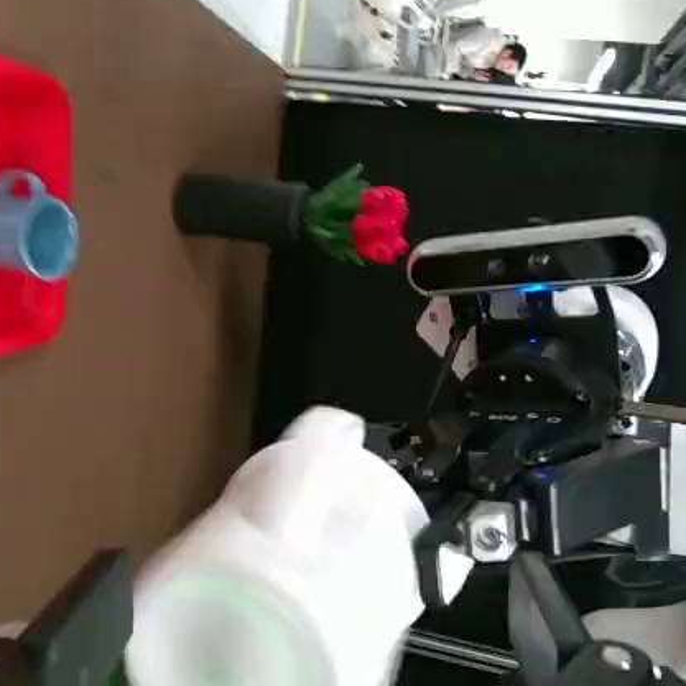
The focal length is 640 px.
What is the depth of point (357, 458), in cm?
22.0
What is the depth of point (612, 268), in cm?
27.2
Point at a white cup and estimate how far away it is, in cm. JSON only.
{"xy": [283, 599], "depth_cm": 17.9}
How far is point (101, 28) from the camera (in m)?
0.725
